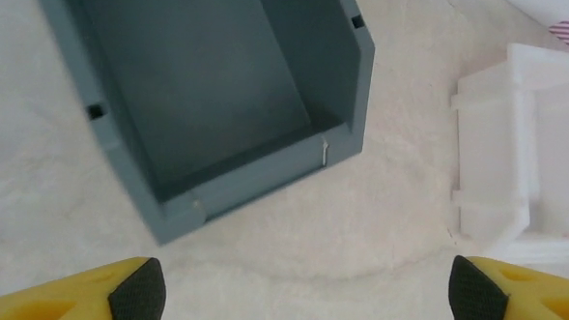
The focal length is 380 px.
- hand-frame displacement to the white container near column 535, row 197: right 23.5 cm, down 15.3 cm, forward 24.5 cm
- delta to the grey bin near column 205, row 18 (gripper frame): left 7.9 cm, up 2.2 cm, forward 24.4 cm
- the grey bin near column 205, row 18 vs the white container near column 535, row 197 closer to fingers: the grey bin
